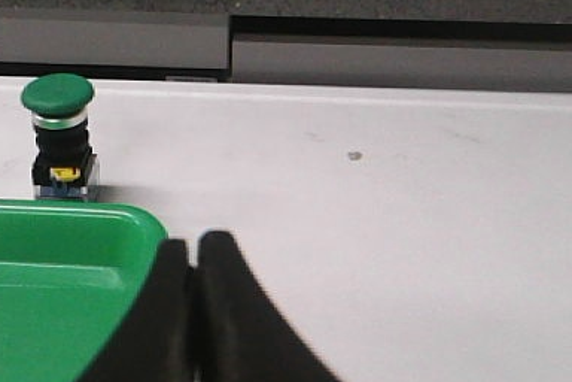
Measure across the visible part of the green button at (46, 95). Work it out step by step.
Real span ≈ 3.7 cm
Endpoints: (21, 95), (93, 95)
Span in the image = 93 - 21 = 72 px
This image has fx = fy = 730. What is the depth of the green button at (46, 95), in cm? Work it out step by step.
Distance = focal length · real span / span in the image = 730 · 3.7 / 72 = 37.5 cm
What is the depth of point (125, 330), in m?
0.09
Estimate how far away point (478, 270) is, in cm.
37.2
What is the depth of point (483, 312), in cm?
34.7
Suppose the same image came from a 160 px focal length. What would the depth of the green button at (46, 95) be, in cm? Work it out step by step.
Distance = focal length · real span / span in the image = 160 · 3.7 / 72 = 8.2 cm
